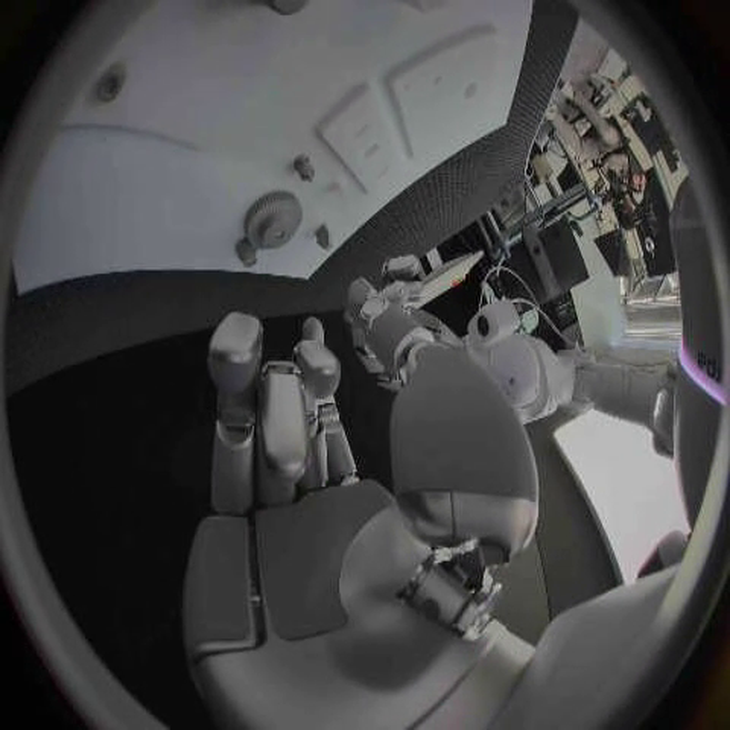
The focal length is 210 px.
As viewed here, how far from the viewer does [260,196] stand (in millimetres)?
148

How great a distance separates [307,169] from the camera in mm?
137

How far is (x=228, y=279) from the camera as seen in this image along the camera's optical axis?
223 millimetres

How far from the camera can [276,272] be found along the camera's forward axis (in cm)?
27.9

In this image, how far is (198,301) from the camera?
215mm

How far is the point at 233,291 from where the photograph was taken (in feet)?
0.827

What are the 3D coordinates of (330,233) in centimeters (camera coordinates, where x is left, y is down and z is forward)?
(4.1, -14.9, 26.9)

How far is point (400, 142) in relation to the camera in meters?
0.162

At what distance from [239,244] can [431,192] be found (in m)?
0.304

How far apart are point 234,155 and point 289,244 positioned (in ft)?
0.452

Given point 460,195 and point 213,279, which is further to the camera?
point 460,195

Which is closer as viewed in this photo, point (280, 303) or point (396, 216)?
point (396, 216)

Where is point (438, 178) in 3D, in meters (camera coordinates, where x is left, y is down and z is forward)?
(-0.126, -0.235, 0.260)

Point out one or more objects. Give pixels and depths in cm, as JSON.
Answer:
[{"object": "small round toothed gear", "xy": [274, 221], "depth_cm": 16.6}]

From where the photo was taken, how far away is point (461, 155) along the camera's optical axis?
0.221 m

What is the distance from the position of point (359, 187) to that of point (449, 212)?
303 mm

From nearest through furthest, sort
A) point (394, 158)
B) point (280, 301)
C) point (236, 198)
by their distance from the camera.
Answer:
point (236, 198), point (394, 158), point (280, 301)

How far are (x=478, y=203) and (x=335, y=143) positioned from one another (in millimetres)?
463
